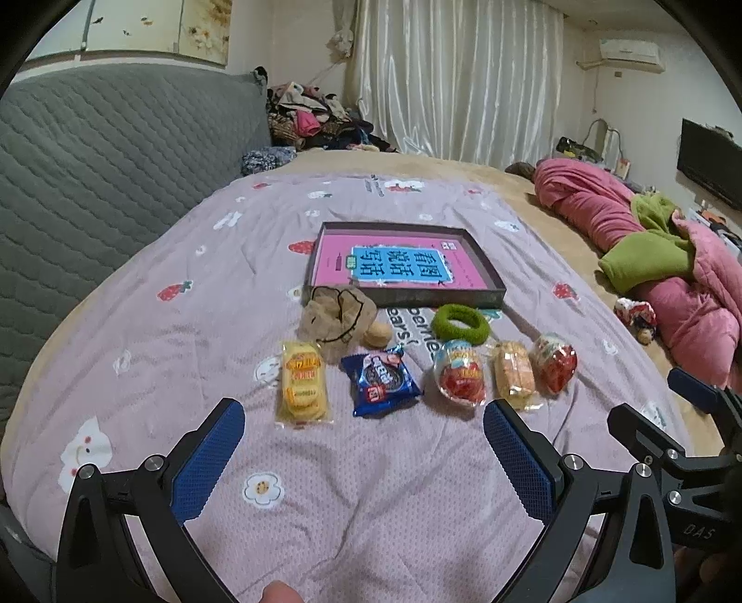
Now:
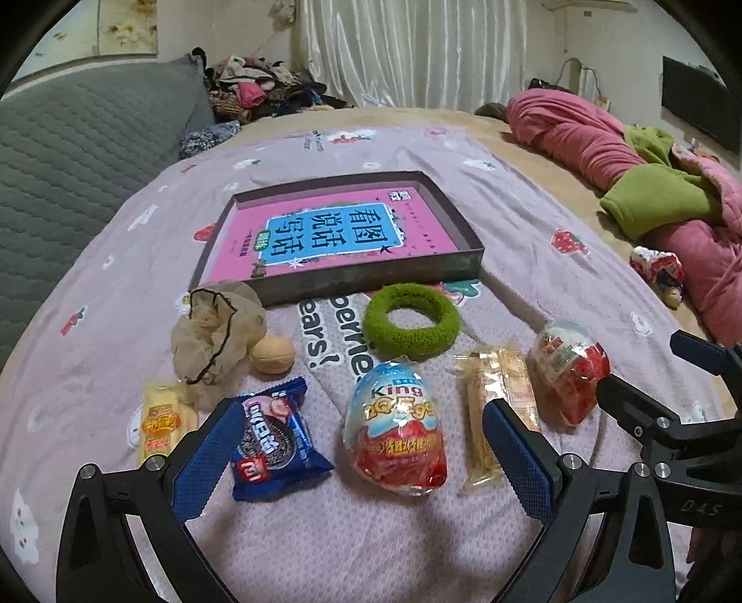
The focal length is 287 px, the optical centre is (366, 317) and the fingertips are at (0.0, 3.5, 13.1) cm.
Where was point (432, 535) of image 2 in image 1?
[479, 433]
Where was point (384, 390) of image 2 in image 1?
[458, 348]
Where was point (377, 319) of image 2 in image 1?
[443, 321]
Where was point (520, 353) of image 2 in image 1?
[524, 347]
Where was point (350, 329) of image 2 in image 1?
[422, 327]
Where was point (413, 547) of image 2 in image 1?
[469, 437]
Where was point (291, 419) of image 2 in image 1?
[401, 365]
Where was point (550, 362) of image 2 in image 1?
[541, 353]
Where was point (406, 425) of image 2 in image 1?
[470, 363]
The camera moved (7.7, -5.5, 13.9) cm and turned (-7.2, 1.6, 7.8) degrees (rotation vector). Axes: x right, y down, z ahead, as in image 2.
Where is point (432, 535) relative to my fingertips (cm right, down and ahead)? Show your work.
Match in image 1: (479, 433)
Lens distortion: too large to triangulate
Depth: about 12.3 cm
Right of the camera: about 3.7 cm
Down from the camera: about 12.1 cm
From the fingertips = (right, down, depth) - fingertips = (3.7, 12.1, 12.3) - (0.0, 3.5, 13.1) = (3.7, 8.6, -0.8) cm
Between the fingers? no
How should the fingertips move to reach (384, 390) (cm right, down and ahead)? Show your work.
Match in image 1: (458, 348)
Lens distortion: small
Without the rotation = (458, 348) rotated by (7.2, -1.6, -7.8) degrees = (450, 300)
Disparity in y = 300 - 390 = -90 px
Pixels from centre = 300 - 317 = -17 px
Depth = (focal length * move down - pixels from centre * move ahead) / disparity = (287 * (-5.5) - (-17) * 13.9) / (-90) = (-1578.5 - (-236.3)) / (-90) = -1342.2 / (-90) = 14.9 cm
Right of the camera = (x - centre x) * depth / focal length = (384 - 366) * 14.9 / 287 = 0.9 cm
Down from the camera = (y - centre y) * depth / focal length = (390 - 317) * 14.9 / 287 = 3.8 cm
From the fingertips = (right, down, depth) - fingertips = (0.9, 3.8, 14.9) - (0.0, 3.5, 13.1) = (0.9, 0.3, 1.8) cm
Between the fingers? no
